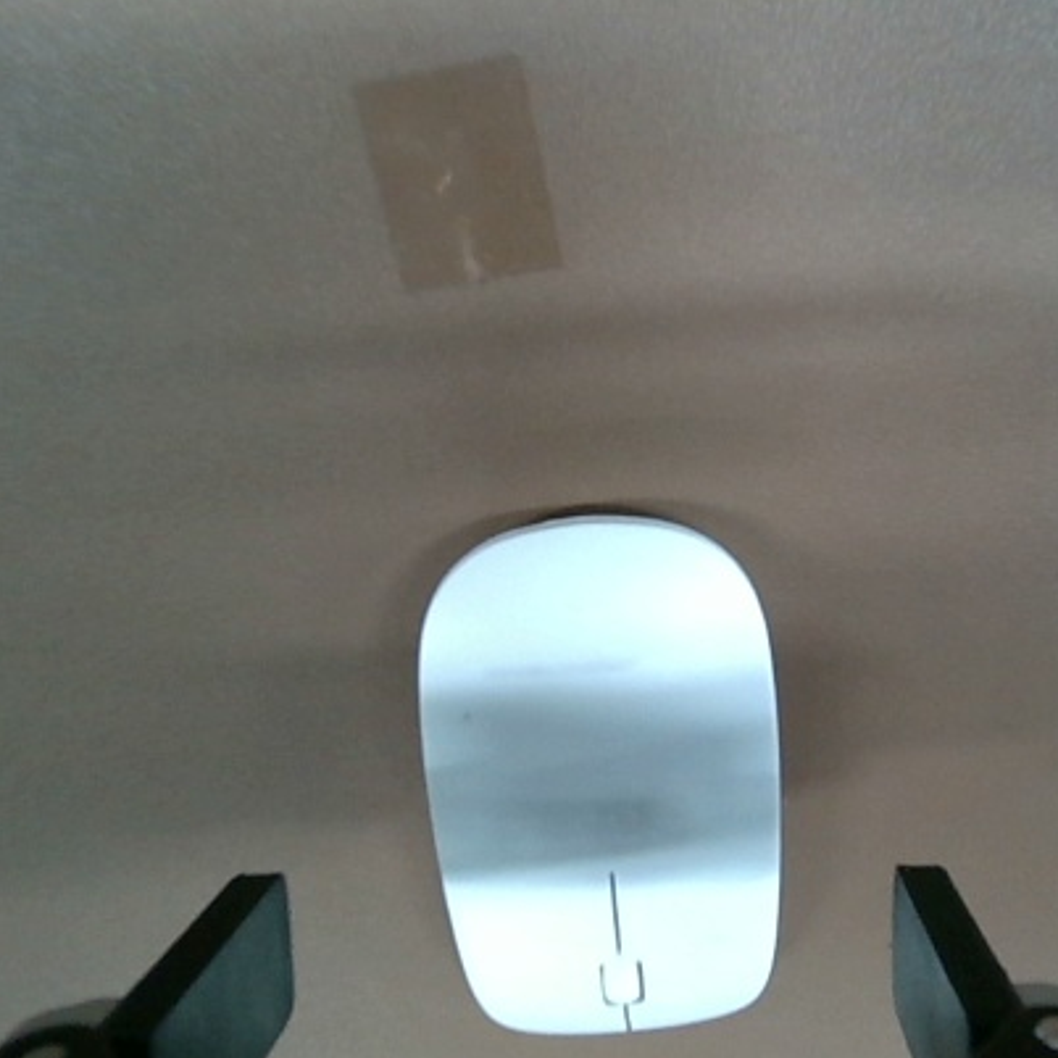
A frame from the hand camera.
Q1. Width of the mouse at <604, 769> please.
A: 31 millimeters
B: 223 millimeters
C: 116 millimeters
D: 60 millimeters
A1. D

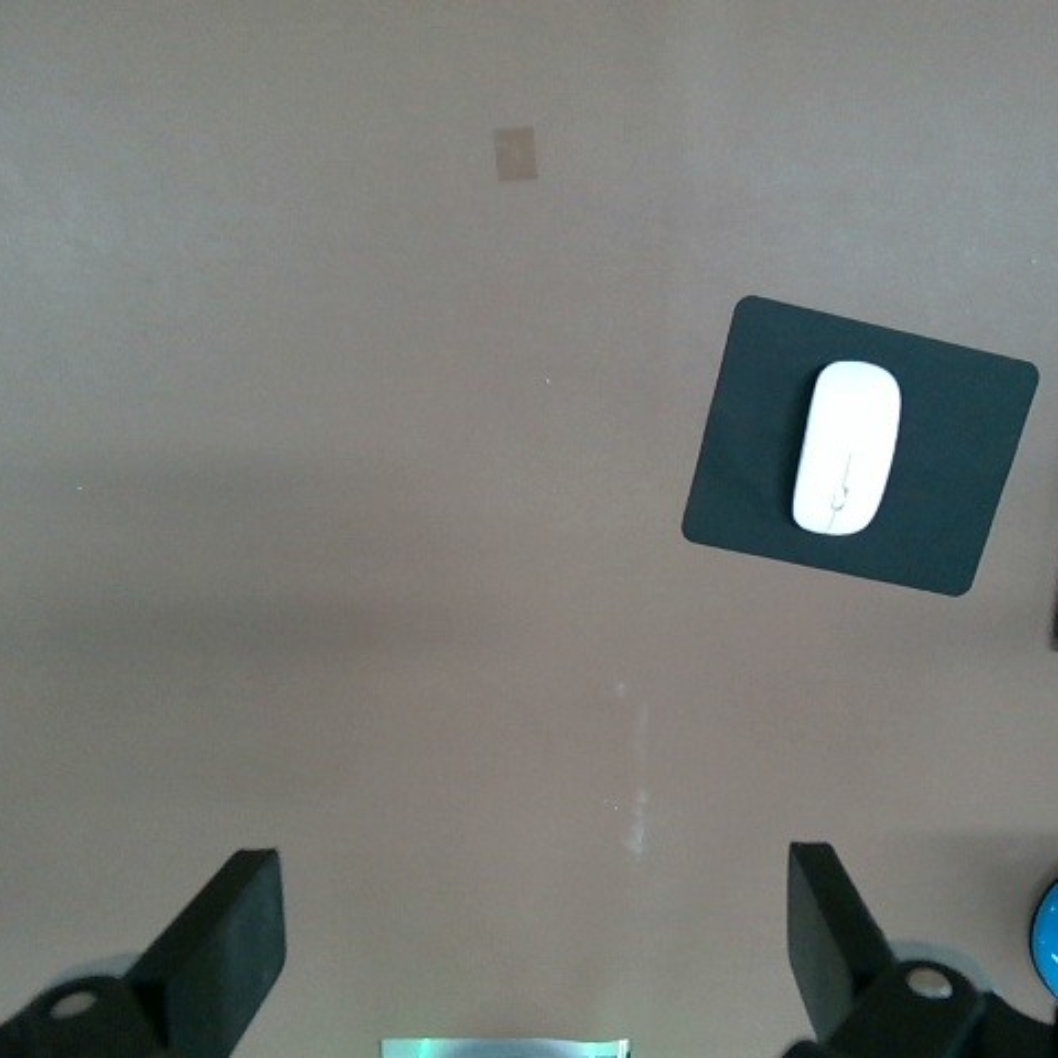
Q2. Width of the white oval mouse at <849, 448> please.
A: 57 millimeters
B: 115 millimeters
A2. A

